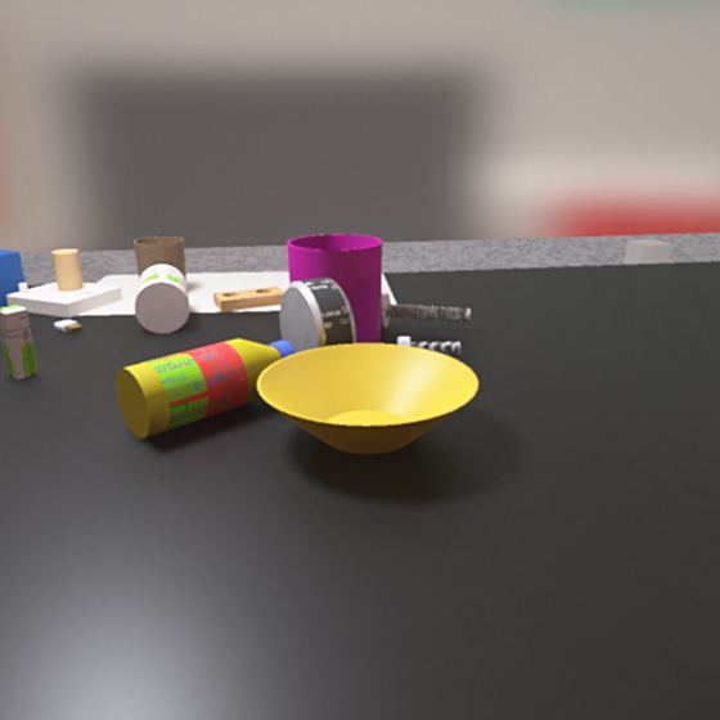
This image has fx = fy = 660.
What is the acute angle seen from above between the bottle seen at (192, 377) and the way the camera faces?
47 degrees

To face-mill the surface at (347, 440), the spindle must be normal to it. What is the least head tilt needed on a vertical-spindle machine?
43 degrees

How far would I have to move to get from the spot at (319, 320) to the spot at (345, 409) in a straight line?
3.0 inches

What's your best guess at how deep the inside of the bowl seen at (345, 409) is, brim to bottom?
1.6 inches

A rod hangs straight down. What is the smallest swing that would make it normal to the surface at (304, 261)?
90 degrees

